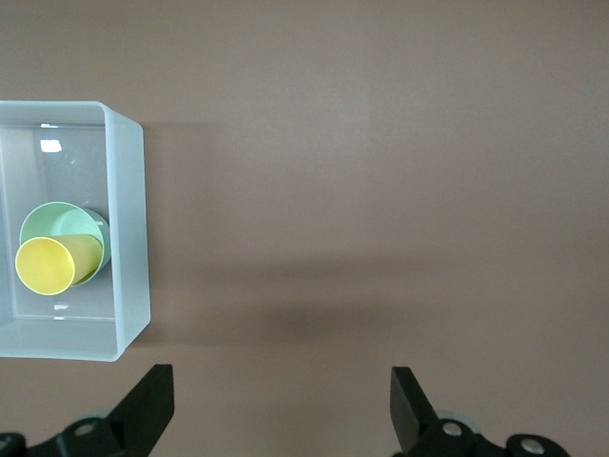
**Quick one: depth of the cup at (51,264)?**
Approx. 0.477 m

**How far laterally do the gripper fingers have to travel to be aligned with the cup at (51,264)?**
Left: 0.324 m

